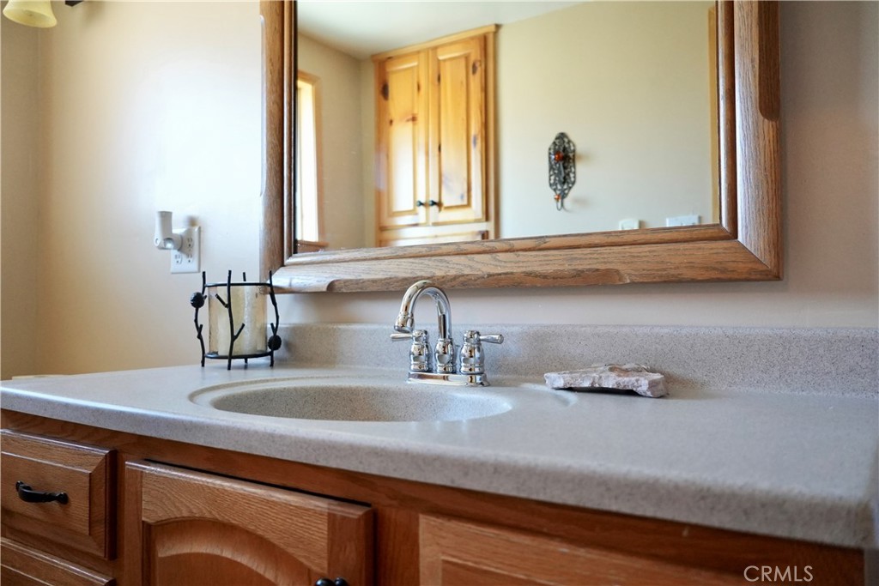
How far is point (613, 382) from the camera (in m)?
0.95
